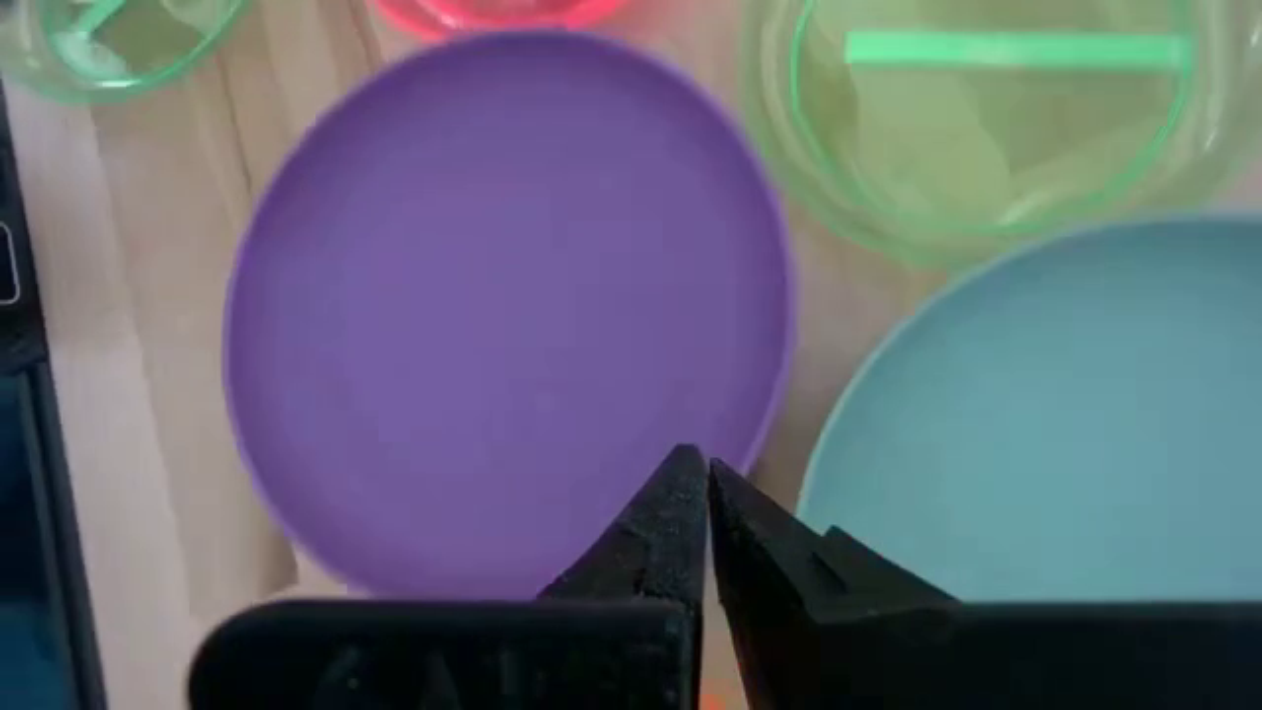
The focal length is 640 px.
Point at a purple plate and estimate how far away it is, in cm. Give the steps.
Pixel: (509, 296)
Endpoints: (246, 460), (750, 158)
Size in the image = √((750 - 246)² + (460 - 158)²) = 588 px
Physical size ≈ 19.1 cm
Distance = focal length × physical size / size in the image = 640 × 19.1 / 588 = 20.8 cm
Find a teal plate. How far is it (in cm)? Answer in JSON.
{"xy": [1036, 462], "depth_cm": 18.5}
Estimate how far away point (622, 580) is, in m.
0.06
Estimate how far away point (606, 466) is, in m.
0.21
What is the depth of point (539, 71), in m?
0.22
